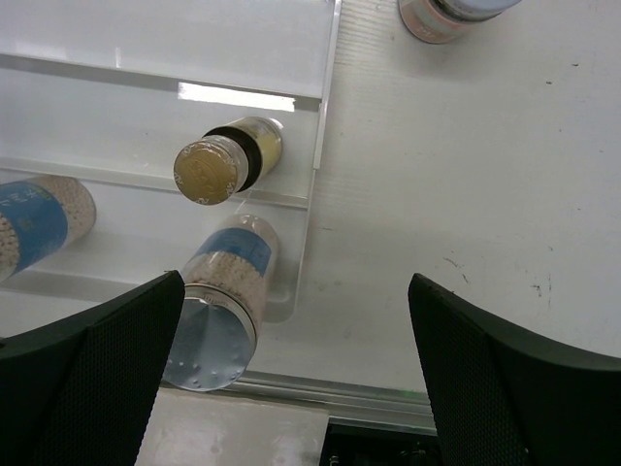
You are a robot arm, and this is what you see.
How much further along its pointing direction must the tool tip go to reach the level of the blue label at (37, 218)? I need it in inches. Close to 3.6 inches.
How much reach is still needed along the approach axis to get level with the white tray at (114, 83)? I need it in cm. That'd be 19.7 centimetres.
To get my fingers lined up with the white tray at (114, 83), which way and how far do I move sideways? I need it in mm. Just about 148 millimetres left.
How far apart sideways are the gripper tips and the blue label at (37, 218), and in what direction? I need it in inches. Close to 7.1 inches left.
